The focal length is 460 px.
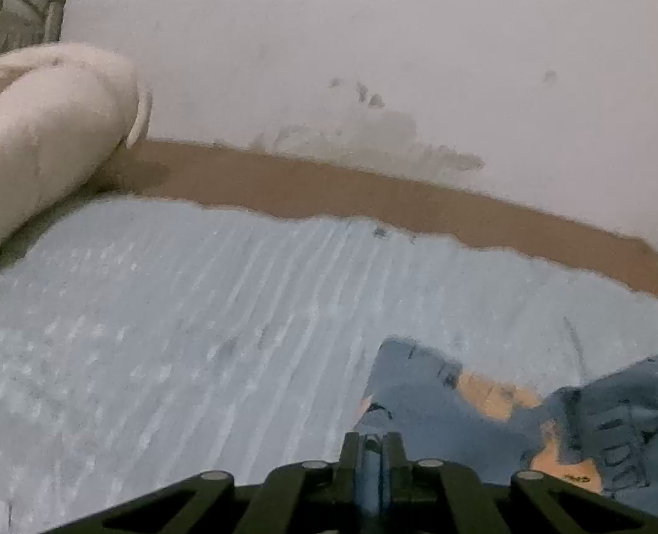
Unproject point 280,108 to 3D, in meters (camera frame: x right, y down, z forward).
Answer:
(-0.151, -0.479, 1.325)

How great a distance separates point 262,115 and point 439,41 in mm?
560

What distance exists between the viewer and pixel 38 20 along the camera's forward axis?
1.193 meters

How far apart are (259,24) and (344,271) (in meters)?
1.105

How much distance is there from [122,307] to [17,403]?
0.130 metres

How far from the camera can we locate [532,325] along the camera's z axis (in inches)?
15.51

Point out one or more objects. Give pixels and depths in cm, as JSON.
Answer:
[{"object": "white wall", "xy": [400, 41], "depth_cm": 119.4}, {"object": "brown strip", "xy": [368, 195], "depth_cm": 101.1}, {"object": "pale blue bedspread", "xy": [152, 325], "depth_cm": 32.2}]

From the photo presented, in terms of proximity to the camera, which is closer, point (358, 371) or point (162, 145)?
point (358, 371)

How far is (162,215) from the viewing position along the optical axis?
21.36 inches

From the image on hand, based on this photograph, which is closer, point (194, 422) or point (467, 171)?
point (194, 422)

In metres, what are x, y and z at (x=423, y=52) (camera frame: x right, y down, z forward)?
(0.253, -0.620, 1.195)

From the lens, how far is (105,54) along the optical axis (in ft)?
2.236

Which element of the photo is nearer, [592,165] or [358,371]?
[358,371]

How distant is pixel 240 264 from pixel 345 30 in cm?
104.3

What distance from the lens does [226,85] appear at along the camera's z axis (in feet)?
4.343

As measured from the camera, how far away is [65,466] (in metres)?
0.184

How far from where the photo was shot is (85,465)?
0.187 m

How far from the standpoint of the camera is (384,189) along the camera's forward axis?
108.5cm
